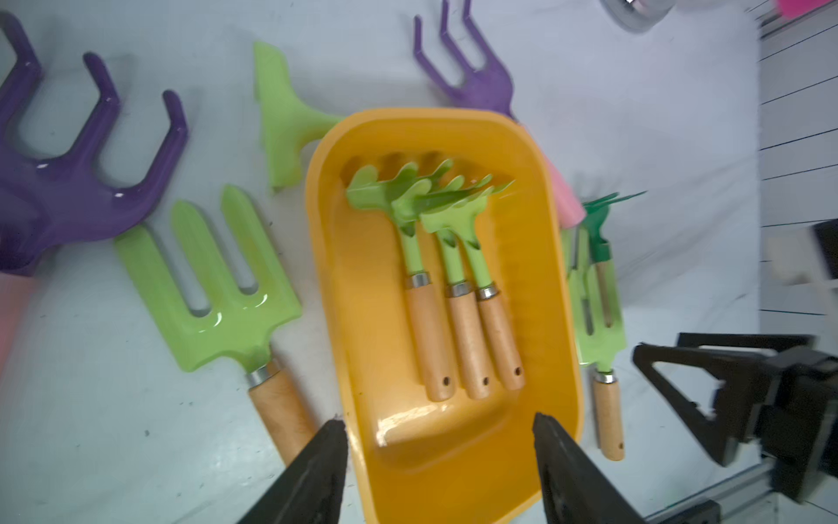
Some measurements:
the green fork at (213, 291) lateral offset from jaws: 0.132 m left.
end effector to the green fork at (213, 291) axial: 0.090 m.
